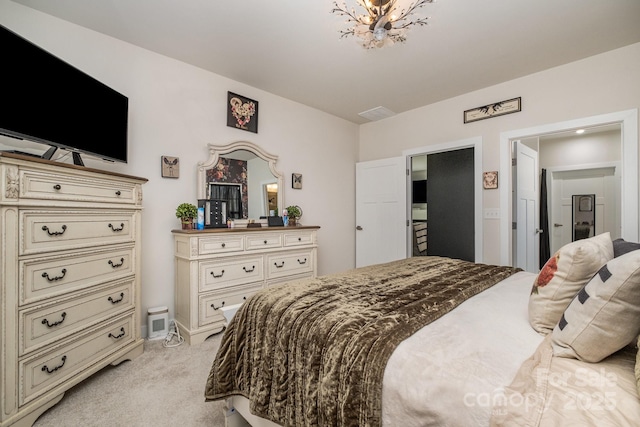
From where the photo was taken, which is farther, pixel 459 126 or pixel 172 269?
pixel 459 126

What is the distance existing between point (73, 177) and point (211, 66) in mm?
1784

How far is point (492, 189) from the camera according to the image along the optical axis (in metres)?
3.32

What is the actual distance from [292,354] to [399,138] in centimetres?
372

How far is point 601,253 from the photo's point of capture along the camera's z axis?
96 centimetres

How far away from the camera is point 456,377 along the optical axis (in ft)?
2.43

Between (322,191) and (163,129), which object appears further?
(322,191)

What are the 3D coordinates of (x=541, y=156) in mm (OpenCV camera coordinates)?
(3979, -1024, 5023)

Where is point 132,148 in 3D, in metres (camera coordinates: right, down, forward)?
(-1.68, -0.58, 2.50)

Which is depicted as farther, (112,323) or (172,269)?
(172,269)

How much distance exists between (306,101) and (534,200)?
336cm

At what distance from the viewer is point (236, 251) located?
2.67m

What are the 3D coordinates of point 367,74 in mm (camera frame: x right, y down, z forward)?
(506, -1482, 2980)

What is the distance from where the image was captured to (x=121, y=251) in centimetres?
203

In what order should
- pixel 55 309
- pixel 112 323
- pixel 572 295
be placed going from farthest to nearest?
1. pixel 112 323
2. pixel 55 309
3. pixel 572 295

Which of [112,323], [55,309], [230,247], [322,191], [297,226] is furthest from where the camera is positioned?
[322,191]

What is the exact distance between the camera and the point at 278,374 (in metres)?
1.11

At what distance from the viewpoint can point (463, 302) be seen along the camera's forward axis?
1.30 m

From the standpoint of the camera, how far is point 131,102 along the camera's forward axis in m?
2.49

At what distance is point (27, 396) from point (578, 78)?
4812 mm

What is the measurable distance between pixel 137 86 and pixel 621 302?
3325 mm

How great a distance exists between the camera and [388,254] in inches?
159

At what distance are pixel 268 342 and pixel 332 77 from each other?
9.11 feet
